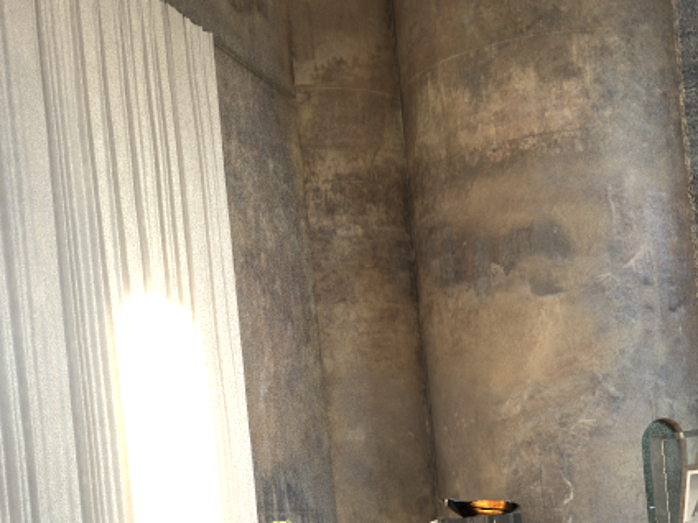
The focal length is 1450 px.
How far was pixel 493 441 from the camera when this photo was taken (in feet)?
79.5

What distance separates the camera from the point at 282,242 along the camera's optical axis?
2450 cm

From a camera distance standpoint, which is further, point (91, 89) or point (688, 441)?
point (688, 441)

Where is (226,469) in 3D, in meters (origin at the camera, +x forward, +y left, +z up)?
(20.33, 1.74, -2.89)

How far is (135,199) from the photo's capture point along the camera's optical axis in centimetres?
1918

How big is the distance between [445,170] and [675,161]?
12.6ft

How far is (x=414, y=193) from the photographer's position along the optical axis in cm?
2654

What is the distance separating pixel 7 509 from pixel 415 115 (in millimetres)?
13419

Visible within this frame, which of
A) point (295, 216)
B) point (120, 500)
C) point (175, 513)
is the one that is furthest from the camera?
point (295, 216)

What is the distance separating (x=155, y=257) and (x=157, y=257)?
0.22ft

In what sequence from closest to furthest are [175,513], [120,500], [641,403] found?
[120,500], [175,513], [641,403]

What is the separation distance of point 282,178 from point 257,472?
5.47 metres

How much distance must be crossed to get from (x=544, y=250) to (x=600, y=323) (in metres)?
1.50

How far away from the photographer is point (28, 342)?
52.3ft

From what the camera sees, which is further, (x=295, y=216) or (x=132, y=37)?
(x=295, y=216)

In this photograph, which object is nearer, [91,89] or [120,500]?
[120,500]

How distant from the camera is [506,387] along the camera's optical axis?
24.2m

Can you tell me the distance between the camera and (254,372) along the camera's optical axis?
73.5ft

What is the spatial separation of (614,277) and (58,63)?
10.3 metres

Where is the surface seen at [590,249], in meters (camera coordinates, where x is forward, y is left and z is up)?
(24.17, -3.92, 0.18)

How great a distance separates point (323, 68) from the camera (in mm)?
26548

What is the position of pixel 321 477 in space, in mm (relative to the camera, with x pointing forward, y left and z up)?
(24541, 467, -3625)

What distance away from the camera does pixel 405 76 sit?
87.8 ft
